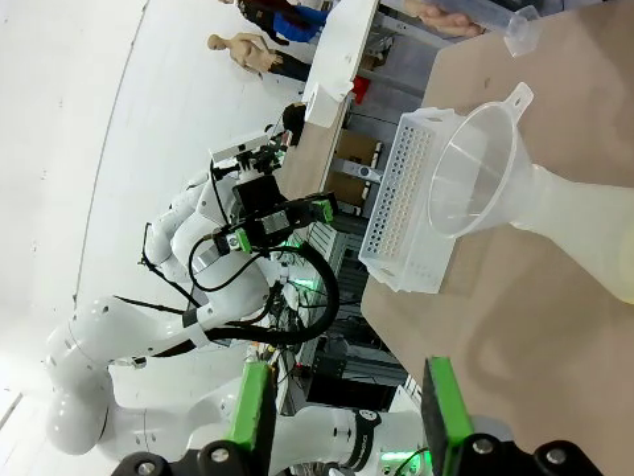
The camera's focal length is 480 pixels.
> Looking at this photo, what's the depth of the point at x=119, y=226? Round it.
4.6 m.
> Work out how far the point at x=321, y=351 is from the camera's viewpoint. Round it.
2.0 m.
> what depth is the point at x=171, y=439 at
Round it.
0.8 m.
> In three-dimensional space, how far apart are the point at x=324, y=230 and the point at x=251, y=433? Round it.
1.9 m.
